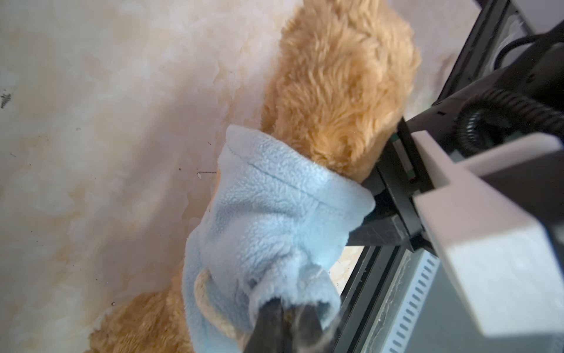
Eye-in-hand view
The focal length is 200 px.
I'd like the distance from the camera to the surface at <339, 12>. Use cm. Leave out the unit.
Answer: 6.2
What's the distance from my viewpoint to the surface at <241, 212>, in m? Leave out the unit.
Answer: 0.085
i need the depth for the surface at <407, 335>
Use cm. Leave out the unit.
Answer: 28.9
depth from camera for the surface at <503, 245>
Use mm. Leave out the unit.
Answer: 47
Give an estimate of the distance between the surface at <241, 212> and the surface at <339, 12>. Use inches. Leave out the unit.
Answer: 3.0
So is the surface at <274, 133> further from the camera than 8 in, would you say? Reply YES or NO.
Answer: NO
